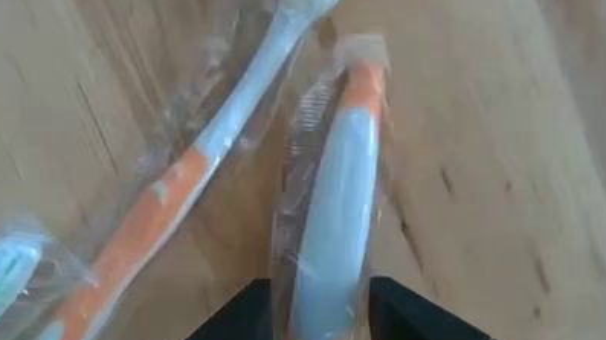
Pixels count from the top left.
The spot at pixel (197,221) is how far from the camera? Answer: It's about 11.1 cm away.
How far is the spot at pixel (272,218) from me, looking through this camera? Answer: 11.2 cm from the camera.
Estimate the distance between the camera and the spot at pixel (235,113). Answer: Its depth is about 10.8 cm.
